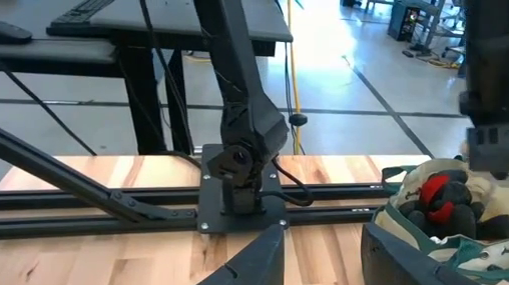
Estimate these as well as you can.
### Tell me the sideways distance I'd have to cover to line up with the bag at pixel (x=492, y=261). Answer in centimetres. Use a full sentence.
The left-right offset of the bag with respect to the end effector is 18.4 centimeters right.

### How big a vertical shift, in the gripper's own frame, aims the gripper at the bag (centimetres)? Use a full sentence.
In the wrist view, the vertical jog that puts the tool tip in line with the bag is 13.1 centimeters down.

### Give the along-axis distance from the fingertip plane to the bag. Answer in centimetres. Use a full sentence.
In the gripper's forward direction, the gap from the tips to the bag measures 17.6 centimeters.

